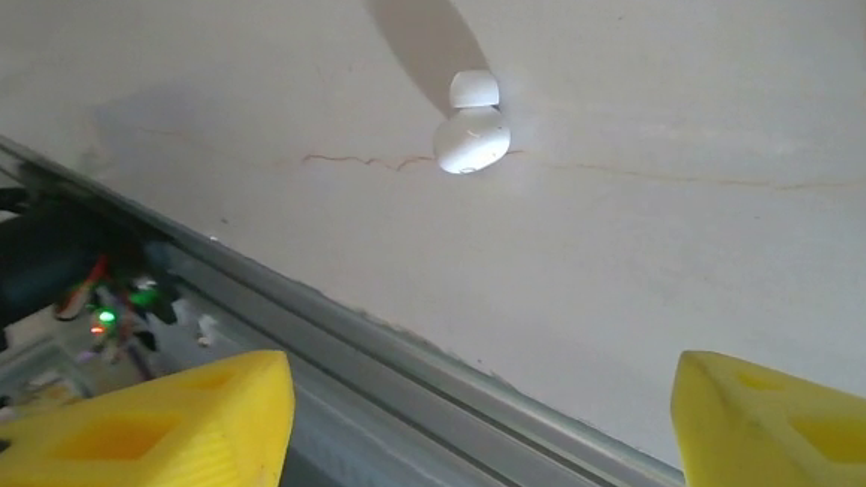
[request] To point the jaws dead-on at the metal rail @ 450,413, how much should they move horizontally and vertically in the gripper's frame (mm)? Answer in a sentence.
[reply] To line the gripper up with the metal rail @ 450,413 in its own frame, it should move 12 mm to the left and 108 mm down.
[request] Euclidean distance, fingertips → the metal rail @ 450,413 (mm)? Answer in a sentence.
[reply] The gap from the gripper tips to the metal rail @ 450,413 is around 139 mm.
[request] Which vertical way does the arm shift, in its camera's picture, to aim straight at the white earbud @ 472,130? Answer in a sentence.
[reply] In my own camera frame, to point at the white earbud @ 472,130 I have to go up.
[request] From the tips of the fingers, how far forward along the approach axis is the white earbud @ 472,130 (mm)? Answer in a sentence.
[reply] Ignoring sideways offset, the white earbud @ 472,130 is ahead of the fingertips along the tool axis by 61 mm.
